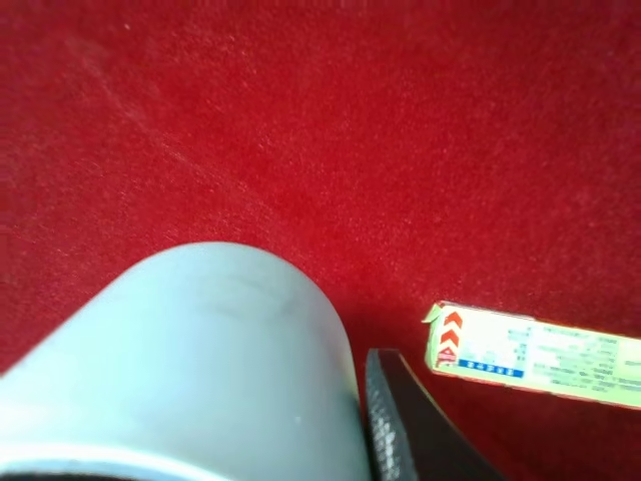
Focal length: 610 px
How far is the surface at [290, 37] from me, looking through this camera?
Answer: 0.259 m
Tell me the distance from the camera to the surface at [595, 361].
Answer: 0.260 m
How far does the camera sit from the surface at [75, 273]?
Answer: 0.269 m
